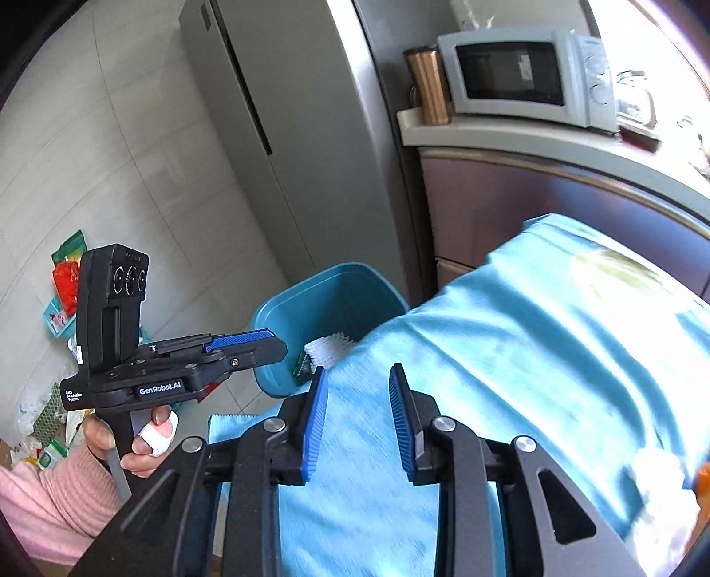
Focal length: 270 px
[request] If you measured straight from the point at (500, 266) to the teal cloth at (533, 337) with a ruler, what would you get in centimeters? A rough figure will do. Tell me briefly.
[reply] 8 cm or so.
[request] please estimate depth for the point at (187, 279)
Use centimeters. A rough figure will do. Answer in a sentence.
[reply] The point at (187, 279) sits about 119 cm away.
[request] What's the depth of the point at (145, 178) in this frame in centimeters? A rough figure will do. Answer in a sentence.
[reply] The point at (145, 178) sits about 85 cm away.
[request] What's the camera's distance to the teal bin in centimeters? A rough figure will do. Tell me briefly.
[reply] Roughly 42 cm from the viewpoint.
